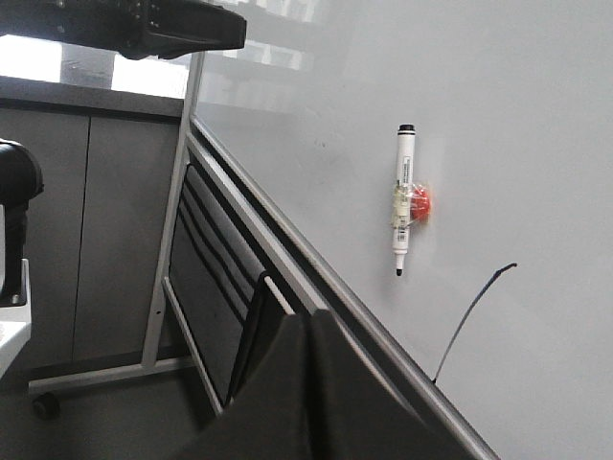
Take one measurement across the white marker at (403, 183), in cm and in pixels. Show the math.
Physical size ~ 13.5 cm
Endpoints: (398, 275), (407, 125)
Size in the image = sqrt((407 - 398)**2 + (275 - 125)**2) = 150 px
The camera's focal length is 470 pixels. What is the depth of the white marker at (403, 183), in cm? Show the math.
Depth = focal length * physical size / size in the image = 470 * 13.5 / 150 = 42.3 cm
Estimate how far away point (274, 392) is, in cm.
7.7
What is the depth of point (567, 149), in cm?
31.3
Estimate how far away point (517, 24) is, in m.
0.344
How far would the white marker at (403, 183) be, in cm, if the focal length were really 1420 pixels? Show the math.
Depth = focal length * physical size / size in the image = 1420 * 13.5 / 150 = 127.8 cm
